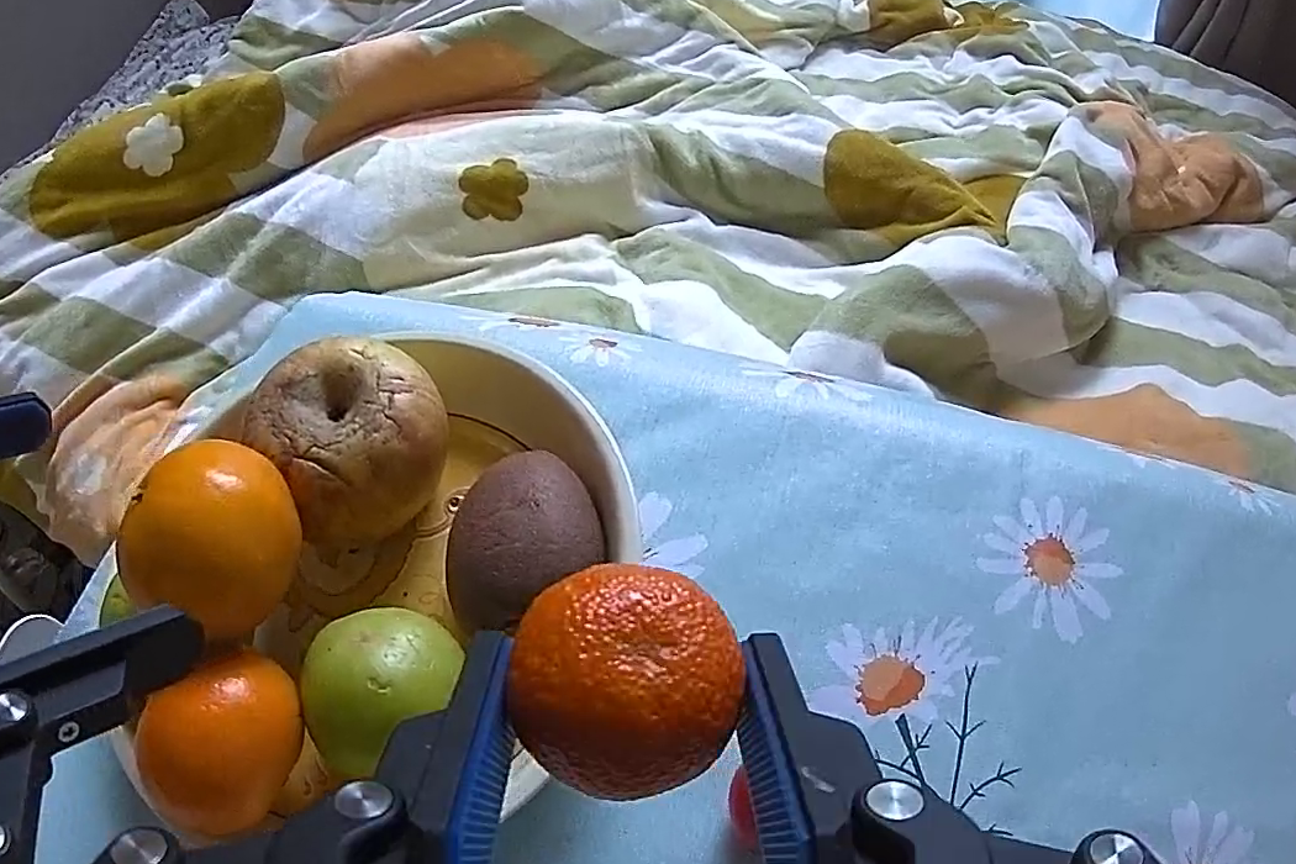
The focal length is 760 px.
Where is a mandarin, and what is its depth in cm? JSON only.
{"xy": [217, 741], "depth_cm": 16.7}
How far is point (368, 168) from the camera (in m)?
0.669
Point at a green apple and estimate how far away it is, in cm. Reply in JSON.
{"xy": [374, 668], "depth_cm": 18.8}
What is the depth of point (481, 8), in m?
0.720
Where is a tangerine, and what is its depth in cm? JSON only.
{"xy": [621, 662], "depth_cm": 10.8}
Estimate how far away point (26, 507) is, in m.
0.689
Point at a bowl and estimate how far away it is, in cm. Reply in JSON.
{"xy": [505, 400], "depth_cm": 27.4}
